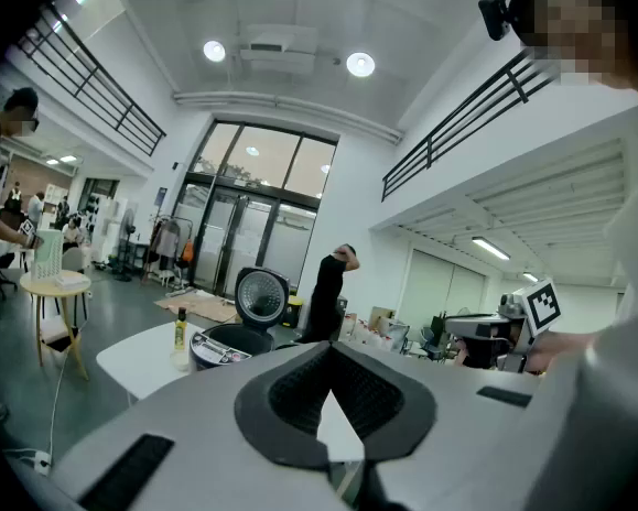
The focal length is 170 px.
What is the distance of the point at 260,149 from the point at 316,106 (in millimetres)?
1694

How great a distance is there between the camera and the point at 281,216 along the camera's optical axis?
12.069 feet

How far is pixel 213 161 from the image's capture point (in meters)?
3.557

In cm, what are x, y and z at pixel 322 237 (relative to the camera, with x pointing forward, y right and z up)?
(347.6, 6.8, 38.3)

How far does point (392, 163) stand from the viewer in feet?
12.028

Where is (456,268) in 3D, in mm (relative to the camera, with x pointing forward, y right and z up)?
(3868, 3915, -341)

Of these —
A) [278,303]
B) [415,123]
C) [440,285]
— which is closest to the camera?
[278,303]

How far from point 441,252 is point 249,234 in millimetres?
4769

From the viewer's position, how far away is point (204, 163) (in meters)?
3.534

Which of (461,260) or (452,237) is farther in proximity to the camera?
(461,260)

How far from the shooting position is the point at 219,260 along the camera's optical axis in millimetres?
3426

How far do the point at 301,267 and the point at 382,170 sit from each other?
3.036 meters

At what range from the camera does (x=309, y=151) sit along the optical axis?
3793 millimetres

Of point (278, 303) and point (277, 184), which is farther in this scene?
point (277, 184)

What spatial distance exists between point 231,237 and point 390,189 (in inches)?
141.80

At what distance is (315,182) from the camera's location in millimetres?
3759

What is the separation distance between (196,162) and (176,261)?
8.480 feet

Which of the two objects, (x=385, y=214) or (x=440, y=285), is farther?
(x=440, y=285)

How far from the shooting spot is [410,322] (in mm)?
3580

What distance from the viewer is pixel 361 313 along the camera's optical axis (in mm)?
3411

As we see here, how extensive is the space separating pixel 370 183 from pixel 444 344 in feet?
13.863

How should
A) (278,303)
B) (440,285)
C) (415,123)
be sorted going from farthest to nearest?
(440,285) → (415,123) → (278,303)

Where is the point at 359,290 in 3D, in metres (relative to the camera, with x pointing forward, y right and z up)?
(3.448, 0.871, -0.747)
